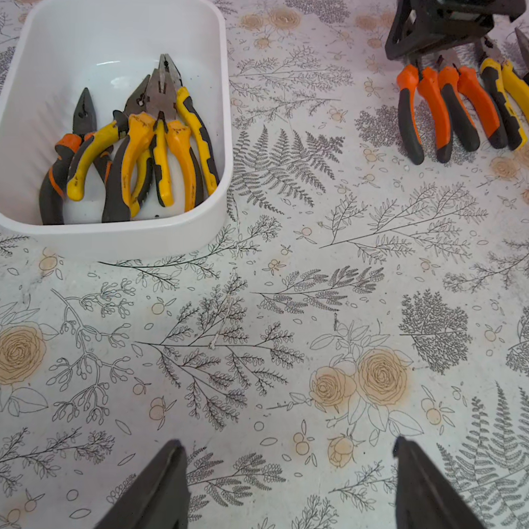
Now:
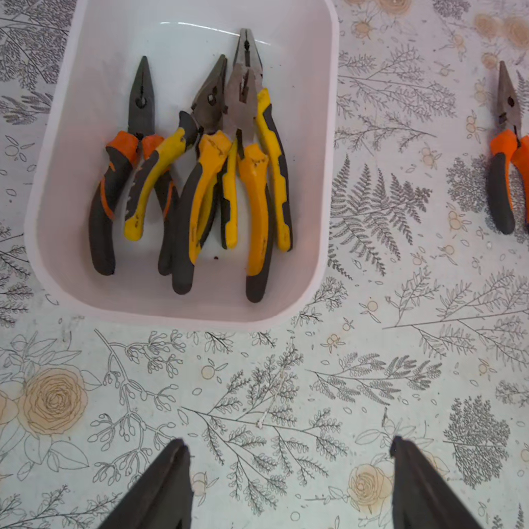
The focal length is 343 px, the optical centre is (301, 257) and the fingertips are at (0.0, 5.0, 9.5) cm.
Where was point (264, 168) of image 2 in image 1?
[186, 135]
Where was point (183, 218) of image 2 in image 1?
[115, 172]
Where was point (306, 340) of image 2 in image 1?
[248, 268]
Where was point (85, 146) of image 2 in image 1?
[40, 151]
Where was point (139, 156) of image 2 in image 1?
[81, 148]
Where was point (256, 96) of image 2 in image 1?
[175, 91]
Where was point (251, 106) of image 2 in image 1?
[171, 96]
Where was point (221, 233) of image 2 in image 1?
[156, 192]
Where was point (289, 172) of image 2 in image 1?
[211, 139]
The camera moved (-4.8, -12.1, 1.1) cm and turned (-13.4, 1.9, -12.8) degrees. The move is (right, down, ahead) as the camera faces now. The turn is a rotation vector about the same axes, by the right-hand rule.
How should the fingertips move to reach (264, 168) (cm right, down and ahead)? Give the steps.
Match in image 1: (186, 135)
Lens distortion: small
Corrected for the turn = (186, 135) rotated by (13.4, -1.9, 12.8) degrees = (201, 4)
Parallax in y = 4 - 168 = -164 px
Pixels from centre = 4 - 257 = -253 px
Depth = (focal length · move down - pixels from centre · move ahead) / parallax = (343 · (-12.1) - (-253) · 1.1) / (-164) = (-4150.3 - (-278.3)) / (-164) = -3872 / (-164) = 23.6 cm
Right of the camera ≈ -2.5 cm
Down from the camera ≈ -5.7 cm
From the fingertips = (right, down, depth) - fingertips = (-2.5, -5.7, 23.6) - (0.0, 5.0, 9.5) = (-2.5, -10.7, 14.1) cm
Between the fingers? no
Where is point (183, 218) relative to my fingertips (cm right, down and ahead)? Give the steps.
Match in image 1: (115, 172)
Lens distortion: small
Corrected for the turn = (115, 172) rotated by (13.4, -1.9, 12.8) degrees = (115, 30)
Parallax in y = 30 - 218 = -188 px
Pixels from centre = 30 - 257 = -227 px
Depth = (focal length · move down - pixels from centre · move ahead) / parallax = (343 · (-12.1) - (-227) · 1.1) / (-188) = (-4150.3 - (-249.7)) / (-188) = -3900.6 / (-188) = 20.7 cm
Right of the camera ≈ -7.1 cm
Down from the camera ≈ -2.2 cm
From the fingertips = (right, down, depth) - fingertips = (-7.1, -2.2, 20.7) - (0.0, 5.0, 9.5) = (-7.1, -7.2, 11.2) cm
Between the fingers? no
